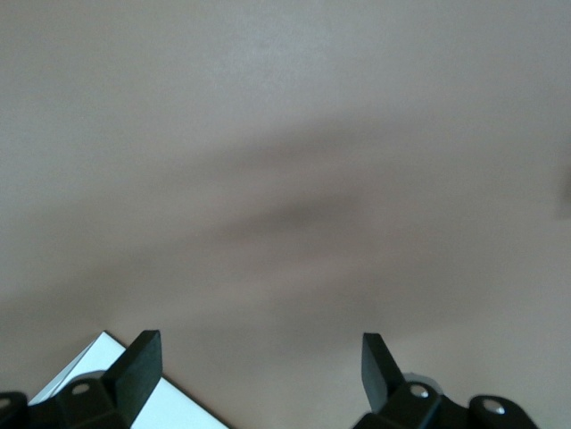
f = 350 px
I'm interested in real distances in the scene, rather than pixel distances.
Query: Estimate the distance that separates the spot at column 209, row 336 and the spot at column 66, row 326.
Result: Approx. 193 mm
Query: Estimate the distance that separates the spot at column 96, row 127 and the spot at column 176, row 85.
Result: Approx. 101 mm
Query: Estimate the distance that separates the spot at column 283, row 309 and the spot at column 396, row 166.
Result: Approx. 228 mm
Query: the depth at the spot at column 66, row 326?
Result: Approx. 462 mm
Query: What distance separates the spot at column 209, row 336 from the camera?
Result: Approx. 466 mm
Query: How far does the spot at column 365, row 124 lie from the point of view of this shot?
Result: Approx. 370 mm
